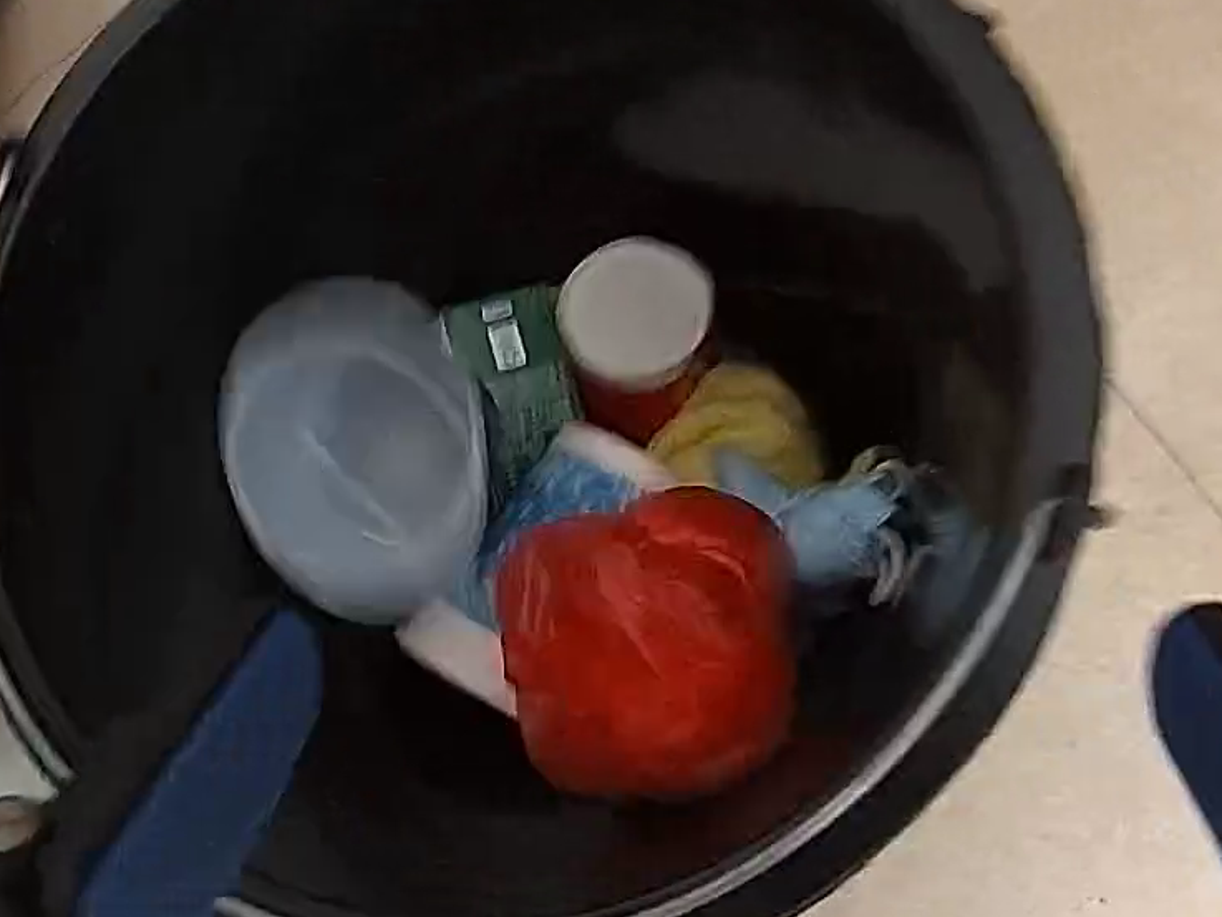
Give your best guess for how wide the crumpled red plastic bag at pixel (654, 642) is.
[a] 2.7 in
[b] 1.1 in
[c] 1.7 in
a
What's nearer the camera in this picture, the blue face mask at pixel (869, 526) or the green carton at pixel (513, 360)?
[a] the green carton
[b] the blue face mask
b
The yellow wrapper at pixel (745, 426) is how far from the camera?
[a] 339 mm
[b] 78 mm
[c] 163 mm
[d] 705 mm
a
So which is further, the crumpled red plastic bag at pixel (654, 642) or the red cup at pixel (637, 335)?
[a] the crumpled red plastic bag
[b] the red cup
b
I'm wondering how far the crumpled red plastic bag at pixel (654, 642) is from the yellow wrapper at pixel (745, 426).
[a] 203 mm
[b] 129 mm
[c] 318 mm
b
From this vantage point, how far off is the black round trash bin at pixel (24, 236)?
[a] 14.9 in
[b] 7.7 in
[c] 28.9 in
b
